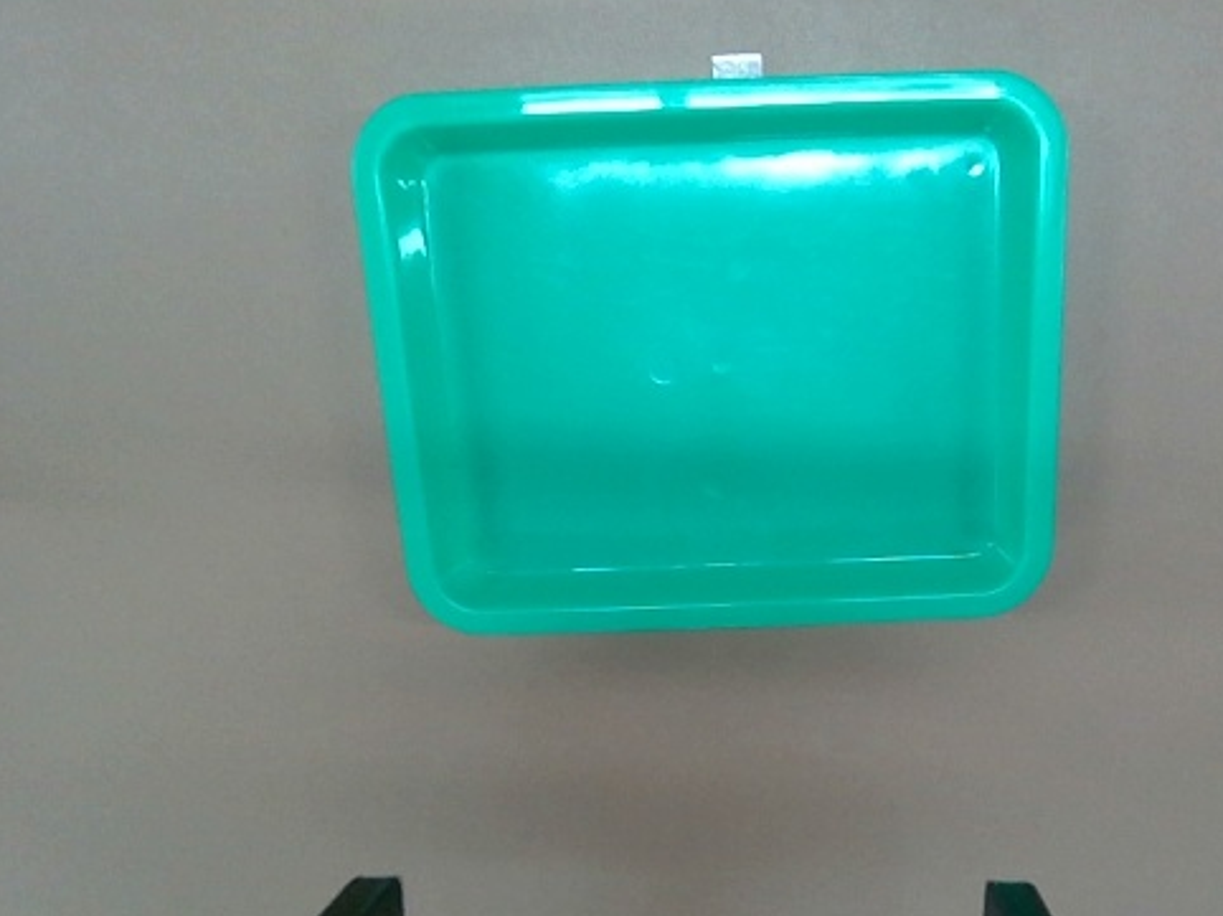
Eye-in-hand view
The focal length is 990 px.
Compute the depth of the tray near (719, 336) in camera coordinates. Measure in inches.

19.7in or so.

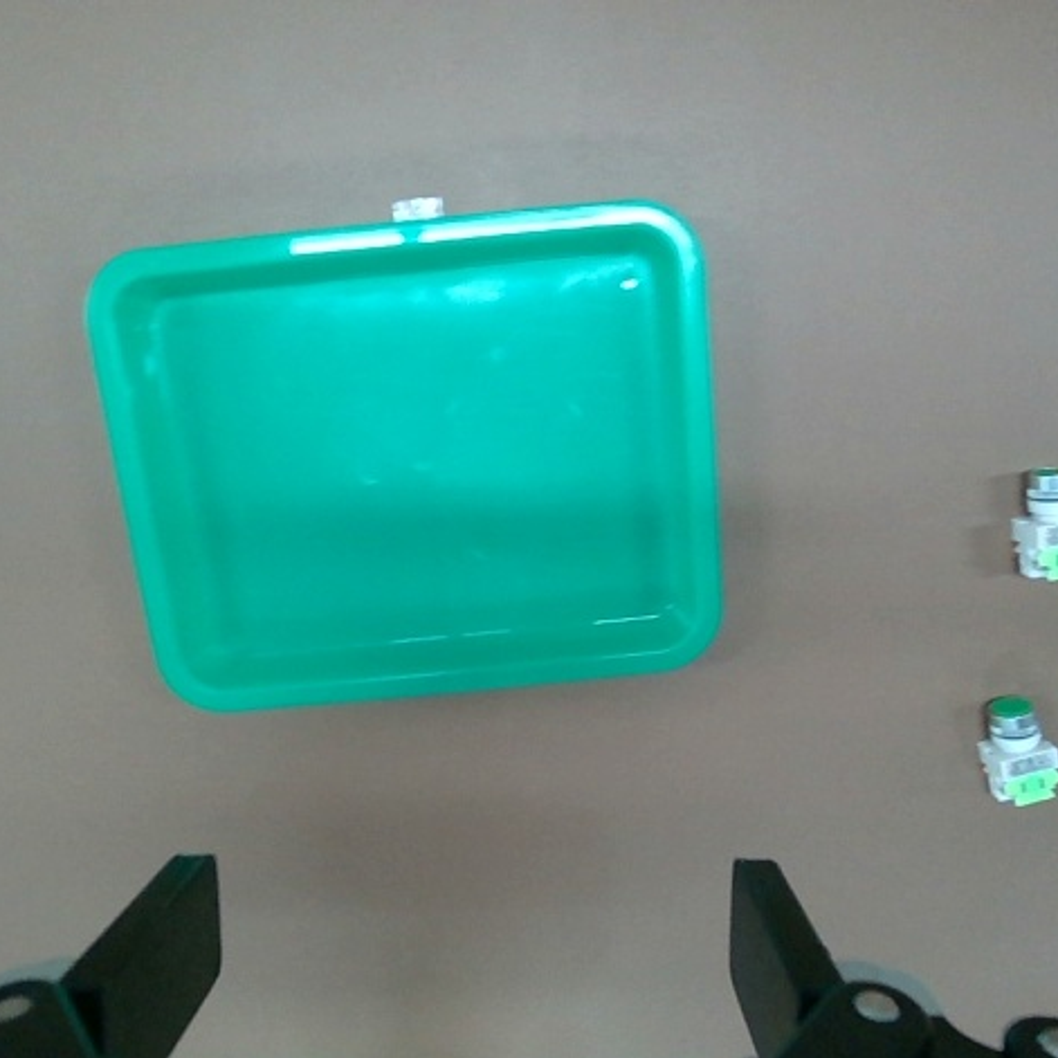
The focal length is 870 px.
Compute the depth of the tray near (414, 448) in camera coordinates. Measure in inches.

20.1in or so.

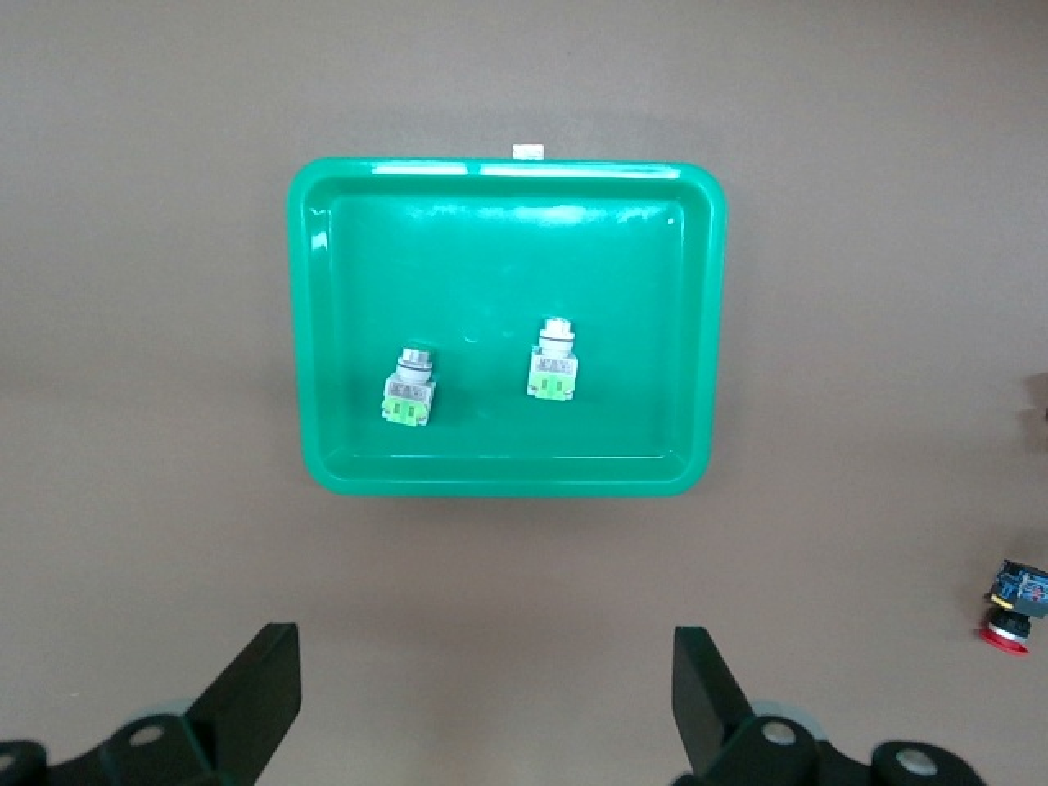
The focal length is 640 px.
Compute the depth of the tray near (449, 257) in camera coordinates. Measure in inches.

20.1in or so.

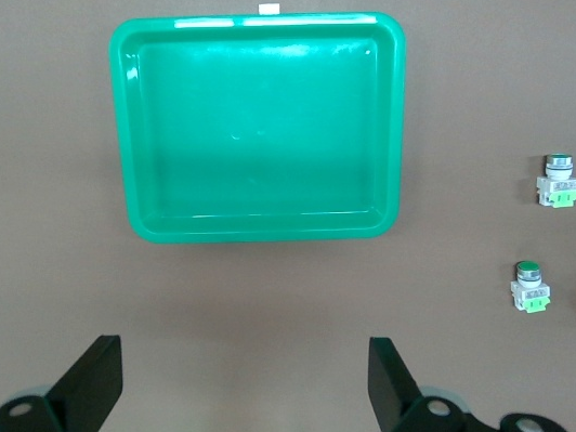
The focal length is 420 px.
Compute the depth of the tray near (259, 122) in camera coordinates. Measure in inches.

20.3in or so.

